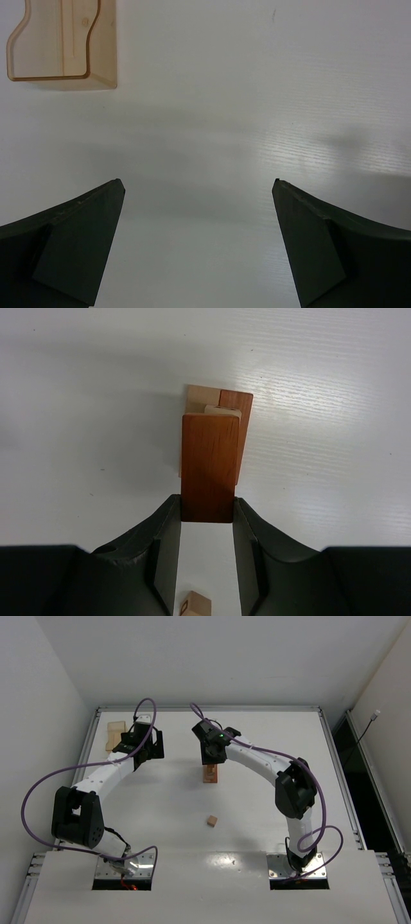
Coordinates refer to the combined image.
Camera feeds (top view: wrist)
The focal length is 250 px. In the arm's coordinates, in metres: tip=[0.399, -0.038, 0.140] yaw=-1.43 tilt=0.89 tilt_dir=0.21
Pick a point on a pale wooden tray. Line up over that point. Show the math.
Pale wooden tray: pixel (61, 41)
Where the gripper would land: (211, 173)
Error right in the picture ≈ -0.171 m
Error up in the picture ≈ 0.152 m
Picture right, in the arm's axes = (cos(yaw), sin(yaw)) = (cos(-1.43), sin(-1.43)) = (0.140, -0.990)
Picture up, in the arm's axes = (-sin(yaw), cos(yaw)) = (0.990, 0.140)
Move = error right * picture right + error up * picture up = -0.171 * (0.140, -0.990) + 0.152 * (0.990, 0.140) = (0.127, 0.191) m
Target = tip + move = (0.399, -0.038) + (0.127, 0.191) = (0.526, 0.153) m
Length of the move = sqrt(0.127^2 + 0.191^2) = 0.229 m
Lined up before moving (within 0.02 m)? 0.229 >= 0.02, so no
